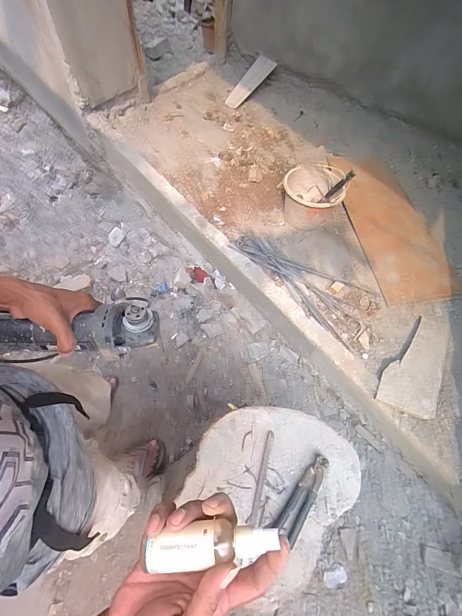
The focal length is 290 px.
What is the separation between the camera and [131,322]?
410 millimetres

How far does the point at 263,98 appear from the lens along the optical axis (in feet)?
6.35

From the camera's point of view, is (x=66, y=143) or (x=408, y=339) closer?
(x=408, y=339)

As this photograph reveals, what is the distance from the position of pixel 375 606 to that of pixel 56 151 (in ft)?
8.88

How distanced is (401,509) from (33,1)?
2.41 metres

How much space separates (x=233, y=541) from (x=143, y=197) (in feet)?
5.54

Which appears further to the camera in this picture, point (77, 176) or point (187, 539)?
point (77, 176)

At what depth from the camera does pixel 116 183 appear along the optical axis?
1.74 metres

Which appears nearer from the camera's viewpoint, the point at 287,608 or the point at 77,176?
the point at 287,608

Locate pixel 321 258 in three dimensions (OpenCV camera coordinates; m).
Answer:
(0.404, -0.221, 1.317)

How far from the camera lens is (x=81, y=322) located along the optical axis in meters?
0.43

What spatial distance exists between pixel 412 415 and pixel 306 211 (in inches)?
34.57

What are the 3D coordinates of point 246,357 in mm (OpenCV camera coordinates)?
(70, 222, 1323)

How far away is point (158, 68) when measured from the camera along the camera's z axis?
2.00m

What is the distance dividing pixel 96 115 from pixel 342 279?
1.47 m

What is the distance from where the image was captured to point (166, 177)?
152.6 cm

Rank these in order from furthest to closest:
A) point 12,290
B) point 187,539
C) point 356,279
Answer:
point 356,279, point 12,290, point 187,539

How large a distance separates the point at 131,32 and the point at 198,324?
145.5 centimetres

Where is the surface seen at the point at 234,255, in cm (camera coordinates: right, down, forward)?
(1.7, -23.0, 129.2)

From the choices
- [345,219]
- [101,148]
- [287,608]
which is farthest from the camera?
[101,148]

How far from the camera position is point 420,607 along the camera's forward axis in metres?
0.95

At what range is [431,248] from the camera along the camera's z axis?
1336 millimetres

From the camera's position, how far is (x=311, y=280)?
1.27m
